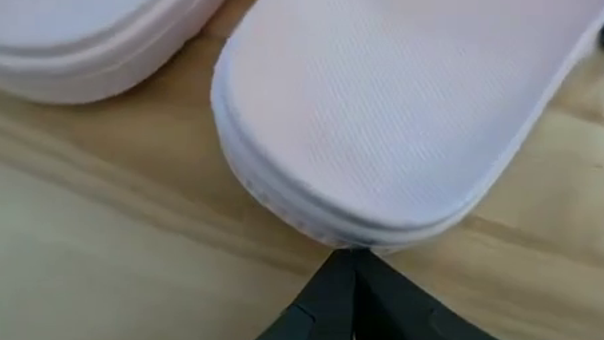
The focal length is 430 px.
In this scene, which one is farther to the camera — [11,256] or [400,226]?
[11,256]

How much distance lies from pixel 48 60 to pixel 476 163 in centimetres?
10.8

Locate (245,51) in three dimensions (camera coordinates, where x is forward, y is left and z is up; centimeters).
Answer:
(10.1, 1.3, 2.7)

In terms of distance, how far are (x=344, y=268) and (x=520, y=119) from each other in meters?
0.059

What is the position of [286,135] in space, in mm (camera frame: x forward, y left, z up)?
(97, 3, 7)

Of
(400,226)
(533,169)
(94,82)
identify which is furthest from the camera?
(533,169)

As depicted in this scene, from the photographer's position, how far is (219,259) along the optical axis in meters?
0.126

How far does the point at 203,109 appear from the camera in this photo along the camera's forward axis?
0.140m

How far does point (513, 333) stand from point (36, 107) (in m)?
0.161

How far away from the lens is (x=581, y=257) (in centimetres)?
13.3

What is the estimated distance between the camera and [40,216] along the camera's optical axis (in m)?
0.126

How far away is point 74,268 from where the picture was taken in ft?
0.401

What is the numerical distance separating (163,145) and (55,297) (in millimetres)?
53

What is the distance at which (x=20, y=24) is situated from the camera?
109 mm

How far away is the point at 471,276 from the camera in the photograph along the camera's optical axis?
12.9 centimetres

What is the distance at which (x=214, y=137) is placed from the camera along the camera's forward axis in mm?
137

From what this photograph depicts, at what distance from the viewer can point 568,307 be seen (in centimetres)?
12.8

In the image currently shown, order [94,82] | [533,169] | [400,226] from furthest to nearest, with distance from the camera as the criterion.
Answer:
1. [533,169]
2. [94,82]
3. [400,226]

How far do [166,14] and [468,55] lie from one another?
8.0 cm

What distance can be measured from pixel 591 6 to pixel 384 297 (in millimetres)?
107

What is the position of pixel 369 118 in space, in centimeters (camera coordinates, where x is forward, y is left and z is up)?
(10.1, -1.6, 1.2)

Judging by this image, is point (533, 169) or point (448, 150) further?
point (533, 169)
